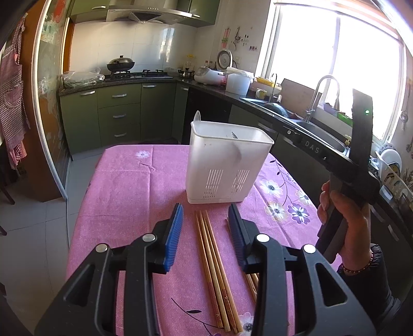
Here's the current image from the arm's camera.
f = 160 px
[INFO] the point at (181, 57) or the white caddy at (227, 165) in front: the white caddy at (227, 165)
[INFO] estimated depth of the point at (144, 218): 270 millimeters
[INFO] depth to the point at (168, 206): 308 millimeters
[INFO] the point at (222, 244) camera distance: 258 millimeters
